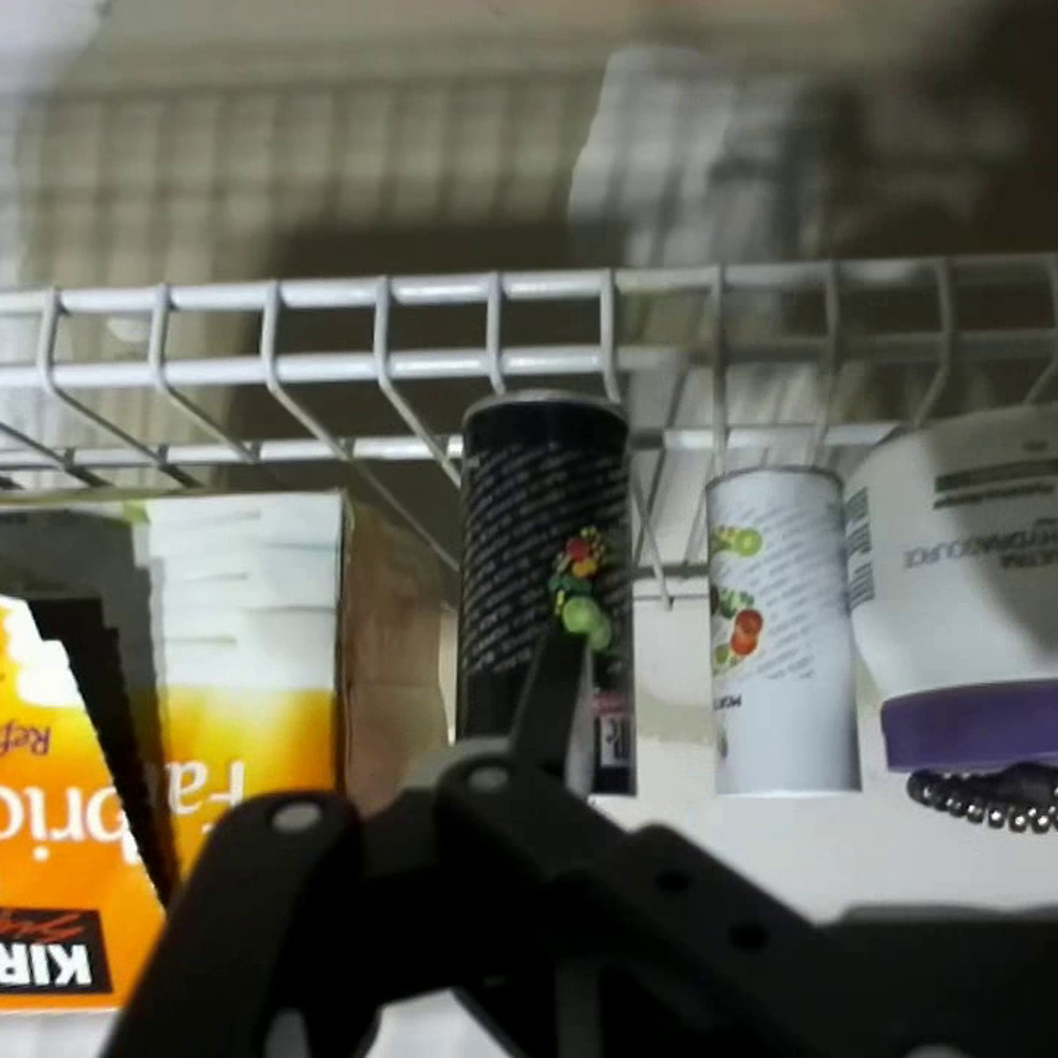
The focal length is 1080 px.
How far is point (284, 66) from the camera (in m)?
0.655
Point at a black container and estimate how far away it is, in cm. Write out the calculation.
Position in the image: (541, 435)
Opposite edges: (463, 592), (631, 592)
Span in the image = 631 - 463 = 168 px
Physical span ≈ 3.7 cm
Depth = focal length * physical span / span in the image = 1080 * 3.7 / 168 = 23.8 cm
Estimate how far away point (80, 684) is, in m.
0.239
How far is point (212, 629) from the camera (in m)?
0.263
